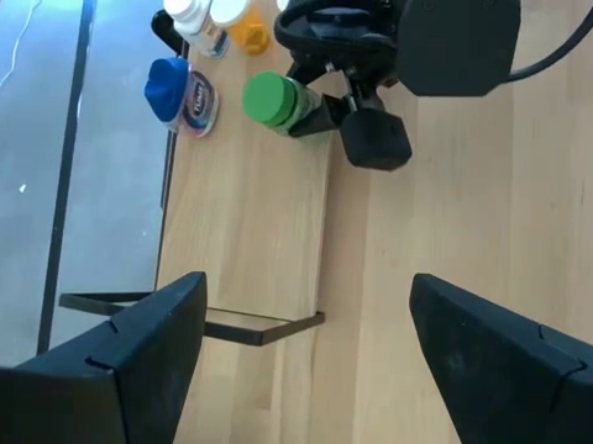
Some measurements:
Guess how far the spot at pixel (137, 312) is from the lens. Close to 7.7 centimeters.
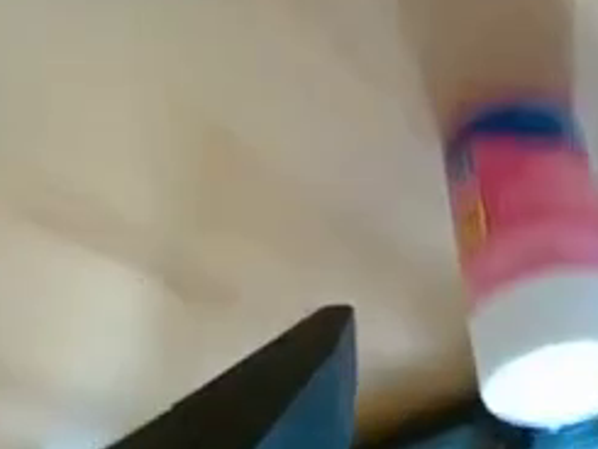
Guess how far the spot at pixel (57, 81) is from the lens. Close to 19.6 centimeters.
